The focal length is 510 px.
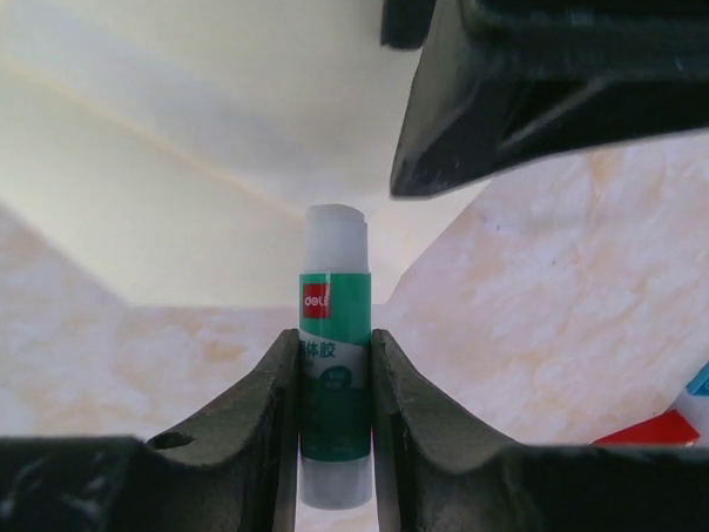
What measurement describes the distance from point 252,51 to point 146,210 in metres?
0.069

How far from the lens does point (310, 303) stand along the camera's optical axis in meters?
0.129

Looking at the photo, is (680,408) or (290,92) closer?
(290,92)

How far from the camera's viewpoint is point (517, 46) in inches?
2.65

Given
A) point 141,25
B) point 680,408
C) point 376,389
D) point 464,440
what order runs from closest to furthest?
1. point 464,440
2. point 376,389
3. point 141,25
4. point 680,408

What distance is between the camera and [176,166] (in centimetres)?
17.8

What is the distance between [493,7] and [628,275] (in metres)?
0.300

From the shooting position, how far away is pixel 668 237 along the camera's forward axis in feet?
1.012

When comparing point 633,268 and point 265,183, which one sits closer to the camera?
point 265,183

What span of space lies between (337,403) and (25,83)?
12.9cm

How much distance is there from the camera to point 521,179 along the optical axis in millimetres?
238

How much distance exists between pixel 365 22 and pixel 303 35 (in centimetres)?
2.2

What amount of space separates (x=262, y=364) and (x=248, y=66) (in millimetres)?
103

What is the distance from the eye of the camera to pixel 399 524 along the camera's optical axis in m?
0.080

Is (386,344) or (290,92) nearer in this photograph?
(386,344)

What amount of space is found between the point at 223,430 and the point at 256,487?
0.012m

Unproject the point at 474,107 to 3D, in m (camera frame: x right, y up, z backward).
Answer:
(0.020, 0.027, -0.085)

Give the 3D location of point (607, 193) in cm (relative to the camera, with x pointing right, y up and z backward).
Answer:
(13.2, 3.8, -26.5)

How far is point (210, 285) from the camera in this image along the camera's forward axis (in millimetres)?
216

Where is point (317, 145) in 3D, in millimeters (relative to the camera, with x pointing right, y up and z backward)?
(-14, 45, -191)

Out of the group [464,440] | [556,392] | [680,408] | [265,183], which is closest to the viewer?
[464,440]

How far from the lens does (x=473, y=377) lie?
33.4 centimetres

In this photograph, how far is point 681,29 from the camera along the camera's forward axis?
0.067 m
